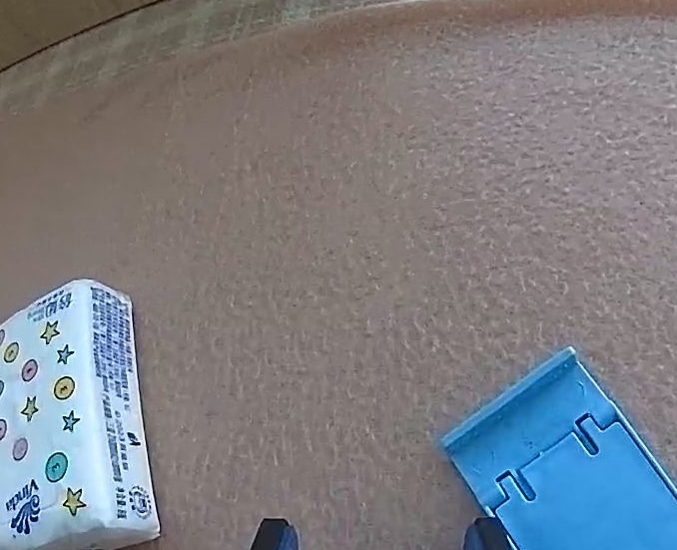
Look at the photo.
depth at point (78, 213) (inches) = 8.7
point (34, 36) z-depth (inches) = 11.6
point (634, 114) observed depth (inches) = 5.9
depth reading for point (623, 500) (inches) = 4.3
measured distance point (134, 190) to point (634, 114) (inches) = 6.4
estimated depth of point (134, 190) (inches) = 8.3
